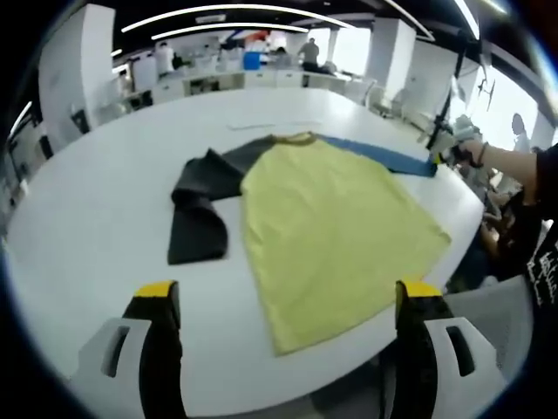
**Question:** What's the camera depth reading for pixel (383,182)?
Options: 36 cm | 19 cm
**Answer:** 36 cm

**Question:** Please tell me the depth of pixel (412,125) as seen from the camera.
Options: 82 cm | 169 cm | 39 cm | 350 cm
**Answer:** 350 cm

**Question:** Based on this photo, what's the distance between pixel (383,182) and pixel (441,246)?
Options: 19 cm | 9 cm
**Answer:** 19 cm

